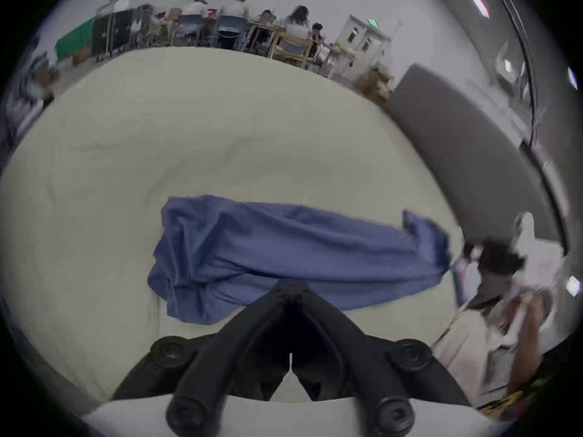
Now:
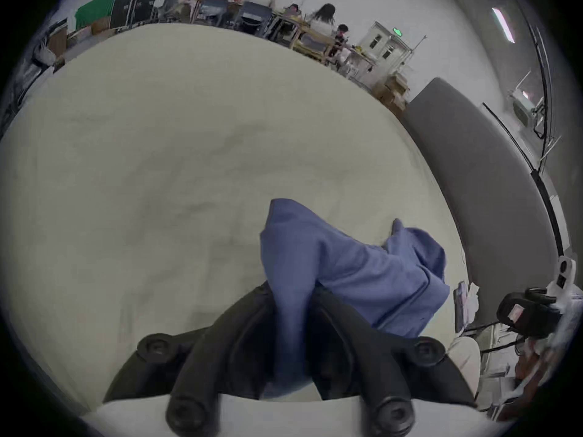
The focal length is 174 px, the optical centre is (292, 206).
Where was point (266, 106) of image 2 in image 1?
[255, 120]
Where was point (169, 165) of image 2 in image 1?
[183, 183]
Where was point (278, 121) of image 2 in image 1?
[268, 133]
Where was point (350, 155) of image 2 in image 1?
[336, 153]
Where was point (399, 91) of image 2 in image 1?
[383, 81]
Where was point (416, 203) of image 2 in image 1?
[405, 188]
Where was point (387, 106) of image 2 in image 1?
[371, 99]
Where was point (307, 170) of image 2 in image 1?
[298, 172]
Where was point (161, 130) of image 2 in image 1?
[170, 154]
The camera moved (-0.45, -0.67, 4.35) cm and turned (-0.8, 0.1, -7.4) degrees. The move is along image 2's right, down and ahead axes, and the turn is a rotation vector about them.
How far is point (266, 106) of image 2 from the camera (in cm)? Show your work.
In image 1: (255, 120)
Lens distortion: too large to triangulate
Depth by eye ~ 29.5 cm
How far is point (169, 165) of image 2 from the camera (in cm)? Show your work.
In image 1: (183, 183)
Lens distortion: too large to triangulate
Depth by eye ~ 16.0 cm
